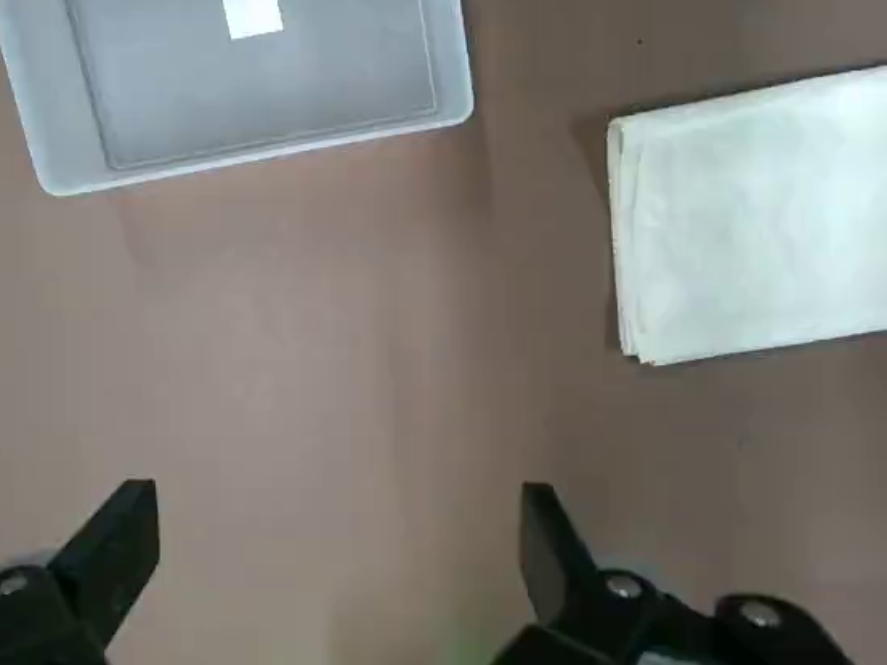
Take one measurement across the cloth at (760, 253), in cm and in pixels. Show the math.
Actual size ≈ 23.6 cm
Edge pixels: (737, 96), (774, 346)
Apparent size = sqrt((774 - 737)^2 + (346 - 96)^2) = 253 px
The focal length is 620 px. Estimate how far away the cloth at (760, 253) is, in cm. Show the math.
Depth = focal length * actual size / apparent size = 620 * 23.6 / 253 = 57.8 cm
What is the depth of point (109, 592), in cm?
11.7
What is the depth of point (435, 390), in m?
0.60
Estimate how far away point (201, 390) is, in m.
0.59
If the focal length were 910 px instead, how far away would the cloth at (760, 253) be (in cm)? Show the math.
Depth = focal length * actual size / apparent size = 910 * 23.6 / 253 = 84.9 cm
